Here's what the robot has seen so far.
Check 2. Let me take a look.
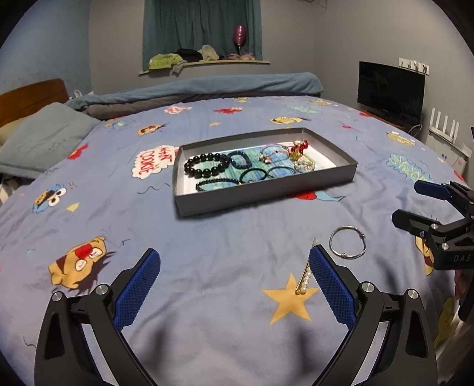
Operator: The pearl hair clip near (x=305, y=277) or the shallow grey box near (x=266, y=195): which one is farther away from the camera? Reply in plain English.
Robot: The shallow grey box lies farther out.
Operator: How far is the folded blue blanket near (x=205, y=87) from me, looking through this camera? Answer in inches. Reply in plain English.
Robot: Maybe 40.8 in.
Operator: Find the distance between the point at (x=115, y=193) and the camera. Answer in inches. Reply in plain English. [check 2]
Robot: It's about 11.5 in away.
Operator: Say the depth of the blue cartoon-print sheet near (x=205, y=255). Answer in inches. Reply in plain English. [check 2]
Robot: The camera is 7.5 in from the blue cartoon-print sheet near (x=205, y=255).
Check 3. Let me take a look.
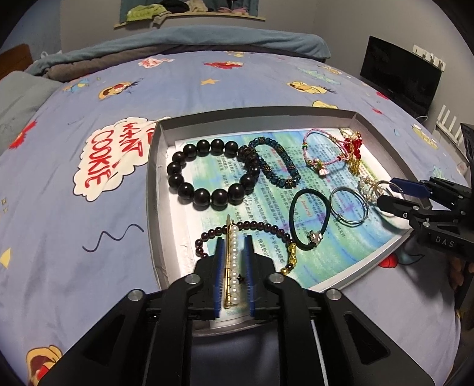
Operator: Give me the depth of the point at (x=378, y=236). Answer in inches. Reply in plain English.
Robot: Approximately 5.5 in.
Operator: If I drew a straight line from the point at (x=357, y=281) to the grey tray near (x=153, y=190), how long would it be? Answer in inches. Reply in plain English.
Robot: Just about 6.9 in.
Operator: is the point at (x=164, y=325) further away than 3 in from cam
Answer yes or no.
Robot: No
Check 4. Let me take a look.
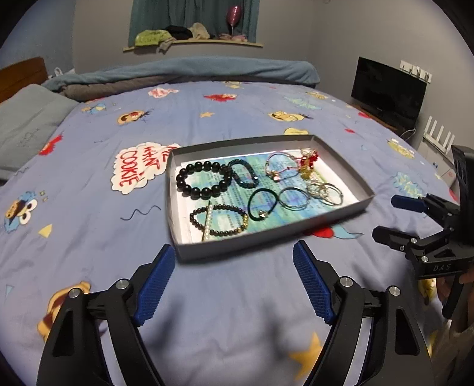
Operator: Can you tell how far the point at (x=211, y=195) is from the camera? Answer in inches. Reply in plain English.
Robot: Depth: 10.3 in.
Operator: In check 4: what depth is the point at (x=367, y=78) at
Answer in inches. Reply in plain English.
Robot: It's roughly 43.9 in from the lens.
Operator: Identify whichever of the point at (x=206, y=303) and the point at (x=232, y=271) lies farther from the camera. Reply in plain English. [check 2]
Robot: The point at (x=232, y=271) is more distant.
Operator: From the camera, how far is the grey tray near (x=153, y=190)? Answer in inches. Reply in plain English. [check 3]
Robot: 5.2 in or so.
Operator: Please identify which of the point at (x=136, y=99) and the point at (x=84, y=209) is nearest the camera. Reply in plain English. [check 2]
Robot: The closer one is the point at (x=84, y=209).
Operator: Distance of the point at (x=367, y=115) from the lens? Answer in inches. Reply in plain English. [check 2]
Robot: Depth: 28.9 in.
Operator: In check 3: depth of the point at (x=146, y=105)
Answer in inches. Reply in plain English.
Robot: Depth: 10.9 in.
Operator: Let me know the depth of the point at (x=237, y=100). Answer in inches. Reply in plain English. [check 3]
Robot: It's roughly 11.9 in from the lens.
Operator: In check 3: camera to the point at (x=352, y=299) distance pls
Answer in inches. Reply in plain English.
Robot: Depth: 4.1 in.
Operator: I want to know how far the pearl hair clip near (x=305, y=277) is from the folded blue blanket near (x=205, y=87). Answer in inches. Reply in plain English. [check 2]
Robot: 46.6 in
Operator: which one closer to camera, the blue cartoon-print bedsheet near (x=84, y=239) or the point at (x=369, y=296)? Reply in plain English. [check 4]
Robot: The point at (x=369, y=296) is the nearer one.
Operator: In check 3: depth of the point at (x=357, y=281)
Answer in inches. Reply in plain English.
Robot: I'd say 4.4 in.
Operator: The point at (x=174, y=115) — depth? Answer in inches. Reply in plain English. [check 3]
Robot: The depth is 9.9 in.
